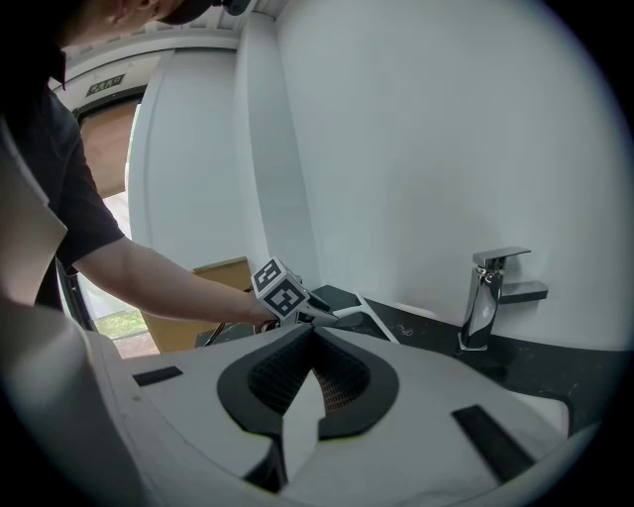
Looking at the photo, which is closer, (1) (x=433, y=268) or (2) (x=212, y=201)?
(1) (x=433, y=268)

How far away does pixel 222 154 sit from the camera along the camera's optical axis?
0.68m

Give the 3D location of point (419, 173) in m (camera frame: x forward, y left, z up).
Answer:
(0.252, -0.209, 0.162)

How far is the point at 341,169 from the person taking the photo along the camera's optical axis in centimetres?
40.7

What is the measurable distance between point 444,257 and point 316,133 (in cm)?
53.0

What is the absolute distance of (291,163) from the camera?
0.53 metres

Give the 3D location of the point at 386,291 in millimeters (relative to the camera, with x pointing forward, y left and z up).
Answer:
(392, -195, -111)

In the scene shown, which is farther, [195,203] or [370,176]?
[195,203]

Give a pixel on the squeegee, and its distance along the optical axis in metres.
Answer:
[376,322], 0.333 metres

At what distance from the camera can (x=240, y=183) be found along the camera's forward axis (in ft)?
2.19

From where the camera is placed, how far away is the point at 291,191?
53.9cm

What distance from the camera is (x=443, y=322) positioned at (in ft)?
0.87

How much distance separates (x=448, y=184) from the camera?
0.704 ft

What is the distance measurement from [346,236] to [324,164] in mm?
248

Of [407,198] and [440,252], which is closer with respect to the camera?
[440,252]

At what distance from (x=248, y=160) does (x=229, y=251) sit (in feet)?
1.59

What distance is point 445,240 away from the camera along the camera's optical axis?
247mm

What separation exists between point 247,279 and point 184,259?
0.36 metres
